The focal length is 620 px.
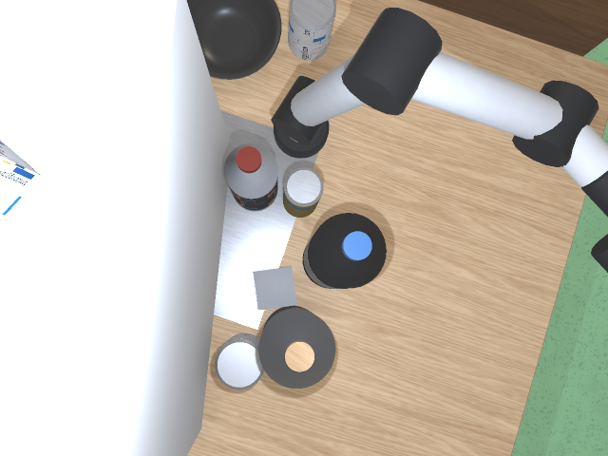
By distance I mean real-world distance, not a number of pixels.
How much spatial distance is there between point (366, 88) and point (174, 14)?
187 millimetres

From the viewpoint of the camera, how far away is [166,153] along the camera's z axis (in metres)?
0.457

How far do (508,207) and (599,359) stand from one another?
970mm

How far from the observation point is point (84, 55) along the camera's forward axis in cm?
43.2

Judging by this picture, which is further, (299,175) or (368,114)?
(368,114)

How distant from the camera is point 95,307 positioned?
41.5cm

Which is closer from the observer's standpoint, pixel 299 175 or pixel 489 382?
pixel 299 175

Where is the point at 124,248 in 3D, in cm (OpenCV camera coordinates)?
(-12.1, 1.4, 42.0)

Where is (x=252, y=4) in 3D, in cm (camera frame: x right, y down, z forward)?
(-8.0, -34.7, 96.2)

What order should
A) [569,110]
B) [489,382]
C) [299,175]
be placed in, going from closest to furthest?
1. [569,110]
2. [299,175]
3. [489,382]

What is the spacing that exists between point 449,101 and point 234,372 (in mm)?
445

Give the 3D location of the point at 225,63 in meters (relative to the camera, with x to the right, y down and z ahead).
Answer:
(-0.122, -0.257, 0.969)

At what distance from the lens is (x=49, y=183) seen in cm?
42.2

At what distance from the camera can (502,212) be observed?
0.970 meters

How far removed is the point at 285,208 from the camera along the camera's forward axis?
0.941 m

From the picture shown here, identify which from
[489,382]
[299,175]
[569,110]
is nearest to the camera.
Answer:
[569,110]

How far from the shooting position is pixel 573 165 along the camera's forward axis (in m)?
0.663

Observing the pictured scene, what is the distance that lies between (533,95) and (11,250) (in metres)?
0.500

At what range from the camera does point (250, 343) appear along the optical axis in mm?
814

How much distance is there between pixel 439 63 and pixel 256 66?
0.450 m

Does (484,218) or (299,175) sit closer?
(299,175)

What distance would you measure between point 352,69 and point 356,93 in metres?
0.041

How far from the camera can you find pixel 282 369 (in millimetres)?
666
